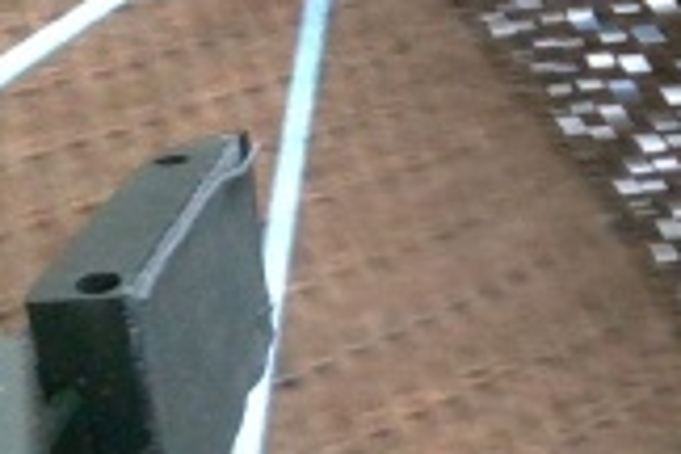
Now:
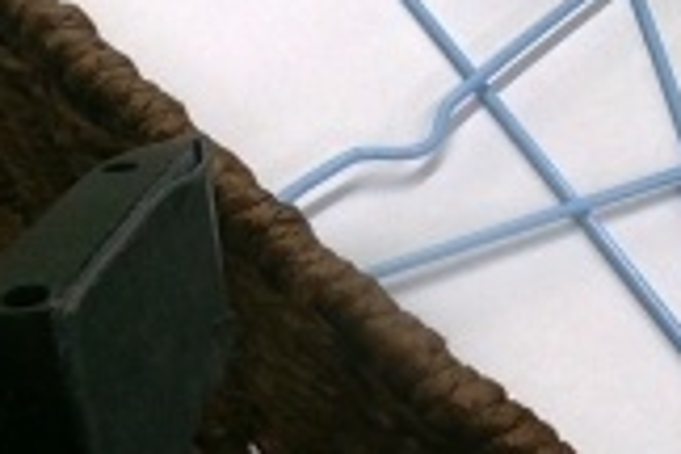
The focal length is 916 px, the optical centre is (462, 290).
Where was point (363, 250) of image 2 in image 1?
out of view
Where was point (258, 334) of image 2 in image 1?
out of view
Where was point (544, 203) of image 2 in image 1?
out of view
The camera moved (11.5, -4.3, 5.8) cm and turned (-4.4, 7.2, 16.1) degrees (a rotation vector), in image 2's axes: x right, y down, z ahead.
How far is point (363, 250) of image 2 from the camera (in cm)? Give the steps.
Same point in image 1: out of view, so can't triangulate
Depth ≈ 26.8 cm
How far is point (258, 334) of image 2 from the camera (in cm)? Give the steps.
Same point in image 1: out of view, so can't triangulate
Depth ≈ 15.3 cm
